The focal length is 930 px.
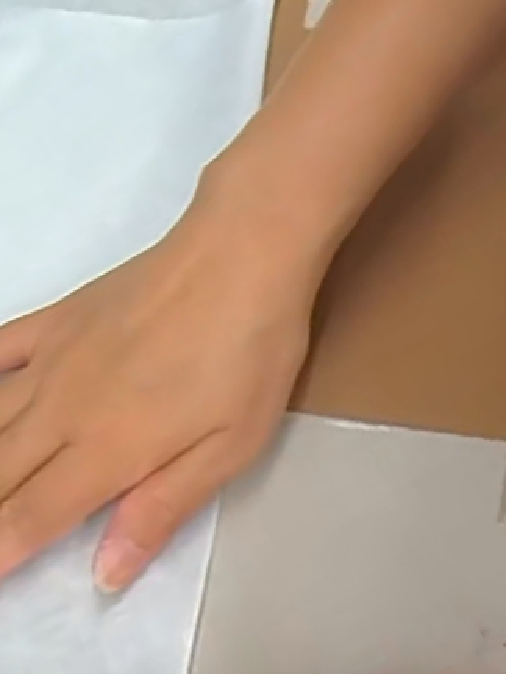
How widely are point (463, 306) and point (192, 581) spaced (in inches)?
5.63

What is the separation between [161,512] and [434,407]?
0.331ft

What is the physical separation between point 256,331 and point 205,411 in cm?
2.9

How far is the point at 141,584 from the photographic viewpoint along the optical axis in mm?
298

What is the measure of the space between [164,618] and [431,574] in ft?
0.27

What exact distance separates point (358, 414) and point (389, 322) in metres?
0.04

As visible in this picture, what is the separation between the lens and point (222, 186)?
311 mm

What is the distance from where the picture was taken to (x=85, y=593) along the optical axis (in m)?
0.30

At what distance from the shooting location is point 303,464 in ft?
1.04

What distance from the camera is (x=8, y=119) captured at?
40.3 cm

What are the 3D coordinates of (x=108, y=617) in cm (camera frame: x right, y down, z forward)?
(-4.4, 8.3, 29.3)

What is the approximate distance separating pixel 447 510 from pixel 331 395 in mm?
53

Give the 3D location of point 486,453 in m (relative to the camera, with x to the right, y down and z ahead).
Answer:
(0.077, 0.037, 0.319)

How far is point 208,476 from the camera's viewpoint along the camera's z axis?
296 millimetres

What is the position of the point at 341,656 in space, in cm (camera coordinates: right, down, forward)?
(2.5, 9.1, 28.8)

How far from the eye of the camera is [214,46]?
0.41 m

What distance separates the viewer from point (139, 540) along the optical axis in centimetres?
29.2

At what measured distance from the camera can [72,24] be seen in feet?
1.43
